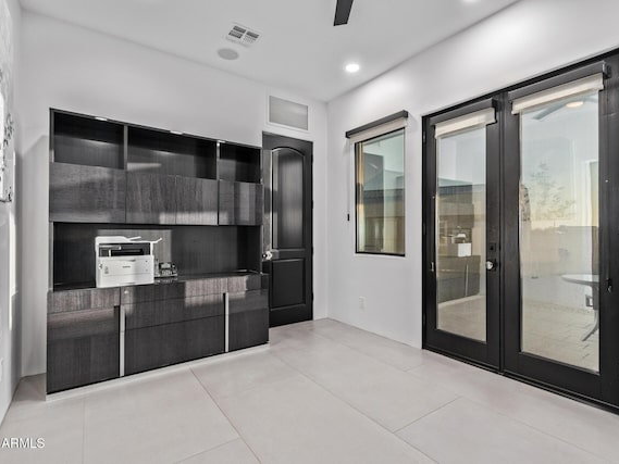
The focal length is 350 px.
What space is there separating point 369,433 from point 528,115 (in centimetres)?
272

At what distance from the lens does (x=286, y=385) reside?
280 centimetres

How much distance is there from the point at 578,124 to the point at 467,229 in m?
1.19

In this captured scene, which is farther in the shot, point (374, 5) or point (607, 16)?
point (374, 5)

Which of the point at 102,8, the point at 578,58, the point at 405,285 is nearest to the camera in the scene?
the point at 578,58

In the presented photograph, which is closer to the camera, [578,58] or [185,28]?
[578,58]

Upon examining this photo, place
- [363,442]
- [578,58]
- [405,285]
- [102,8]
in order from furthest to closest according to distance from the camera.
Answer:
1. [405,285]
2. [102,8]
3. [578,58]
4. [363,442]

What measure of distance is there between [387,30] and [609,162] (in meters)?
2.13

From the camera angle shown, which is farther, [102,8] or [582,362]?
[102,8]

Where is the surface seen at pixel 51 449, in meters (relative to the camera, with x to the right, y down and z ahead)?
(-1.48, 1.25, 2.01)

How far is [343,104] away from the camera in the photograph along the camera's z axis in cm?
469

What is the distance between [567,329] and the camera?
102 inches

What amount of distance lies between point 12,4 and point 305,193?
3.29 metres

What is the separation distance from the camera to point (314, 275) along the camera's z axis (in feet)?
15.9

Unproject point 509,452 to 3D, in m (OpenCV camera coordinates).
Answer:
(1.12, 1.24, 1.92)

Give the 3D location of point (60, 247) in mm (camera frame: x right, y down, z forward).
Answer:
(-2200, 135, 3092)

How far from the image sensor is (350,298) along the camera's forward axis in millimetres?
4569

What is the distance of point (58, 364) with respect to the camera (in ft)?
8.52

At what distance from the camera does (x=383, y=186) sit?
4.21m

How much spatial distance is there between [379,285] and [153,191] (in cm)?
265

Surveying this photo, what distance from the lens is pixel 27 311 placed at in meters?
2.99

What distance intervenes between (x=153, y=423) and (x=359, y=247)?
9.73ft

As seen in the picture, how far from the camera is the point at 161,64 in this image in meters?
3.66
